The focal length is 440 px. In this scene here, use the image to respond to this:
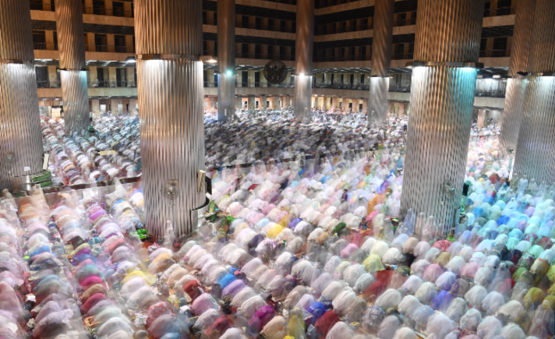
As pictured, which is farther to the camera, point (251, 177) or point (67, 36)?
point (67, 36)

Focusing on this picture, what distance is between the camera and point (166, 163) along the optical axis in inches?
365

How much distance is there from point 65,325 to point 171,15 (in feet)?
19.2

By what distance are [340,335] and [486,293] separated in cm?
287

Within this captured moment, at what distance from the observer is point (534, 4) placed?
17.7 metres

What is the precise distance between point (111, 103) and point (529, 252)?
32.4 meters

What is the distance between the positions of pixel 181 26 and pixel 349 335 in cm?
655

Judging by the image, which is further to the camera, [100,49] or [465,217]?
[100,49]

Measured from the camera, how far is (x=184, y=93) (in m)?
9.15

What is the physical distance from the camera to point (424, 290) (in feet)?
24.1

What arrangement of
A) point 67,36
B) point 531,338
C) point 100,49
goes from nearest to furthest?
point 531,338
point 67,36
point 100,49

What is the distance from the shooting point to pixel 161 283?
7668mm

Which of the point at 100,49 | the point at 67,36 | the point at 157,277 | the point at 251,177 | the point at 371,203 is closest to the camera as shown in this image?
the point at 157,277

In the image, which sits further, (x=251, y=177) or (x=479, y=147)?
(x=479, y=147)

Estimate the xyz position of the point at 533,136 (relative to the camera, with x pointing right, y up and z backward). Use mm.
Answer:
(7760, 992, -13195)

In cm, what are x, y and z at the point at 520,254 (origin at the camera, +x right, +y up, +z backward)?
(482, -169, -864)

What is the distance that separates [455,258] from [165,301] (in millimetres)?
5424

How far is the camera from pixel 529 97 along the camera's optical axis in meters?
13.3

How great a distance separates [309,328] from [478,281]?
3.47 meters

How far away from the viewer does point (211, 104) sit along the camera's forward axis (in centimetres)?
3944

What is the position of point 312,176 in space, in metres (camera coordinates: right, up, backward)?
(1.23, -0.24, -15.15)

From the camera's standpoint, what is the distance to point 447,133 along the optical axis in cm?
978

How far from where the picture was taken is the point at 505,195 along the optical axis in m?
13.0
